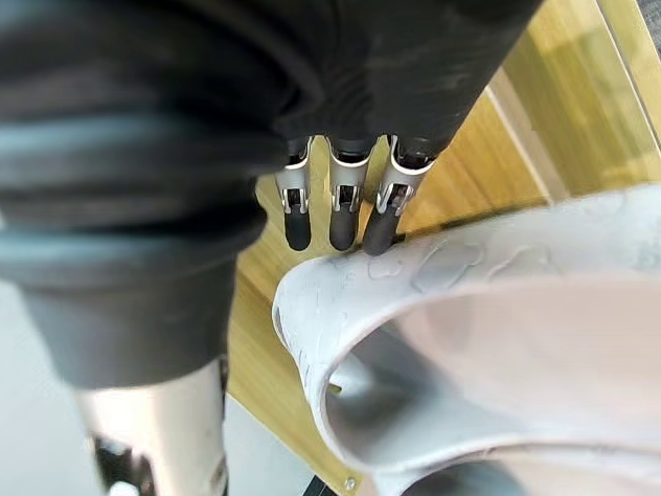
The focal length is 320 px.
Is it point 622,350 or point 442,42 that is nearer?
point 442,42

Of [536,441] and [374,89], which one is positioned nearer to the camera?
[374,89]

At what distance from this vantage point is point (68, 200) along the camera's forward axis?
4.1 cm

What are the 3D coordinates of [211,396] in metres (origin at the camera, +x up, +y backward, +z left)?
(-0.030, -0.062, 0.024)

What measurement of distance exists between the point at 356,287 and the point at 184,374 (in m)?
0.092

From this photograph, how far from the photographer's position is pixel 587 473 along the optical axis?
121mm

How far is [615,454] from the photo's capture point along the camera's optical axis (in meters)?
0.109

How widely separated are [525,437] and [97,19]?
167mm

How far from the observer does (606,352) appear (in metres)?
0.104

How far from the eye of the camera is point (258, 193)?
17.9cm

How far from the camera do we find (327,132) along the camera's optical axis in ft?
0.248

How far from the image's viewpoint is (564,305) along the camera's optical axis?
0.346ft

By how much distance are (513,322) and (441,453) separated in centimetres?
6.6

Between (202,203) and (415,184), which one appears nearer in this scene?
(202,203)

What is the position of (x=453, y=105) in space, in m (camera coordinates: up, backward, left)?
(0.031, -0.071, -0.027)

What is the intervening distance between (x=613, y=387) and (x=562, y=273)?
0.049 metres

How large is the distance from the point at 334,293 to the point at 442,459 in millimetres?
86

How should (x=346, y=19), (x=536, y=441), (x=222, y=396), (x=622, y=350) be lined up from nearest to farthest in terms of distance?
(x=346, y=19) → (x=222, y=396) → (x=622, y=350) → (x=536, y=441)

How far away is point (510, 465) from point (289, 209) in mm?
165

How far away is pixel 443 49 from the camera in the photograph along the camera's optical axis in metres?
0.054

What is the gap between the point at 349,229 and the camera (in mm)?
148

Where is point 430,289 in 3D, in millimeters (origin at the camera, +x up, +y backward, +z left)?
(-15, -112, -35)

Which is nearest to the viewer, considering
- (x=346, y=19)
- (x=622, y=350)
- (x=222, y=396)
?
(x=346, y=19)
